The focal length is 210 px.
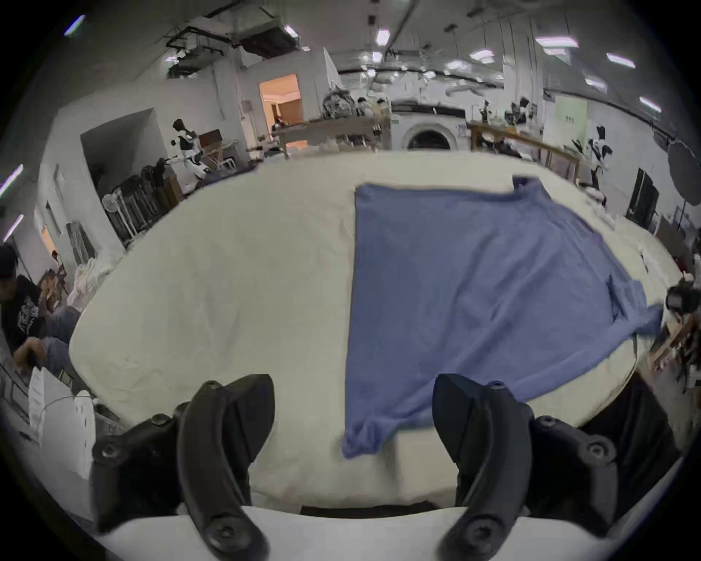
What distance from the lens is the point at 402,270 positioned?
12.24 inches

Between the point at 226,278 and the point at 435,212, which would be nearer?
the point at 226,278

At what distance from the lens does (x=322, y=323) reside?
254 millimetres

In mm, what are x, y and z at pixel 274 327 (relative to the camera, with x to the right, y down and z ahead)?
(-98, 60, 253)

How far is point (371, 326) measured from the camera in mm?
243

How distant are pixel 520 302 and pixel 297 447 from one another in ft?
1.115

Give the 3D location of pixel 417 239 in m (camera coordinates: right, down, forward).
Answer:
(0.125, -0.079, 0.373)

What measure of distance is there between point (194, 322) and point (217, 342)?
0.236 ft

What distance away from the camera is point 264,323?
0.259 m

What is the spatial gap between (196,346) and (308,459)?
0.707 feet

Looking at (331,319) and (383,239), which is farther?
(383,239)

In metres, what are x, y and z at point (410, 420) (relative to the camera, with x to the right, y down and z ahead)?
(0.056, 0.131, 0.163)

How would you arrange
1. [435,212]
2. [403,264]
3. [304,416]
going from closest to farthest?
[304,416] < [403,264] < [435,212]

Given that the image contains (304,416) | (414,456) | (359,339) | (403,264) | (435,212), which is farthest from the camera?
(435,212)

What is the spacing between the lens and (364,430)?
0.517ft

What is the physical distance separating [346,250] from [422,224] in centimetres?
18.2

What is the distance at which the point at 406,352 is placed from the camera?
0.701 ft

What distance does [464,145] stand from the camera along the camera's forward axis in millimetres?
1200

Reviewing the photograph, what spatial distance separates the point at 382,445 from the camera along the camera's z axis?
5.93 inches

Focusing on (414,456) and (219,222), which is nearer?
(414,456)

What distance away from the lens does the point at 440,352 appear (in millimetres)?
209

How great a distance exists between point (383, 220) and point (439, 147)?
1.332 metres

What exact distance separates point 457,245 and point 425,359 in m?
0.243
